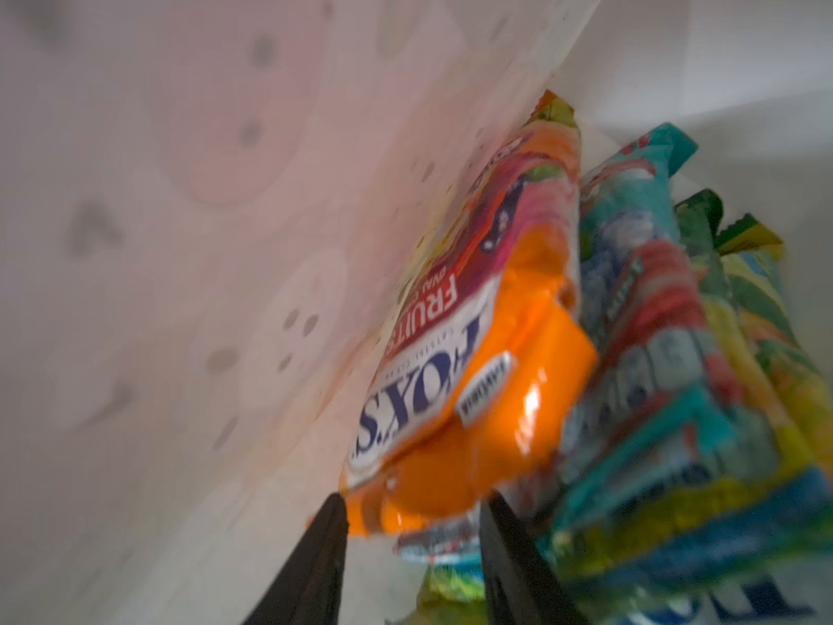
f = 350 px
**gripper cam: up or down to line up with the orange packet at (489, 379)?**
up

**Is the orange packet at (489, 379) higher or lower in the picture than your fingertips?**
higher

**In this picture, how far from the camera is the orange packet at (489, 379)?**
8.7 cm

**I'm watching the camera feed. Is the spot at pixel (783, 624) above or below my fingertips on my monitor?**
below

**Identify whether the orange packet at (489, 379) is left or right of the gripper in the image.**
right

